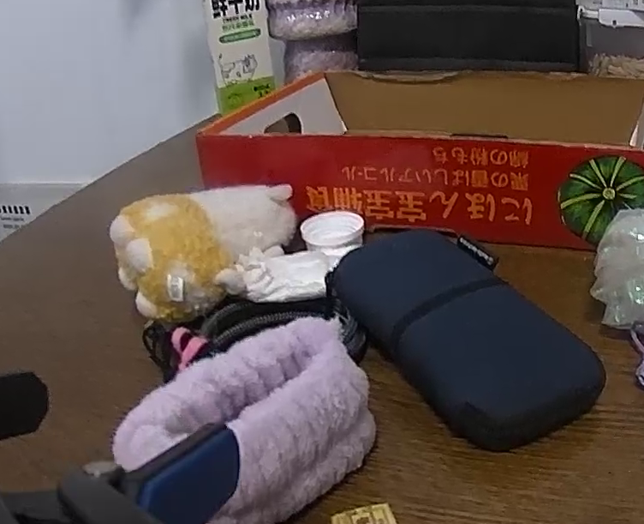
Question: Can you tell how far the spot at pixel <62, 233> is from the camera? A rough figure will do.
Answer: 0.52 metres

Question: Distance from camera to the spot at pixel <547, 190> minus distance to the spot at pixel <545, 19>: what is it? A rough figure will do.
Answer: -0.25 metres

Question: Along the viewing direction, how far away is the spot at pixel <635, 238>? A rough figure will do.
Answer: 0.27 metres

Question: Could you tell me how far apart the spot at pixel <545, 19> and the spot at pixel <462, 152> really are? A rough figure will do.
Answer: 0.34 metres

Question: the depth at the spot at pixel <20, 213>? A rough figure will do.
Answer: 1.28 metres

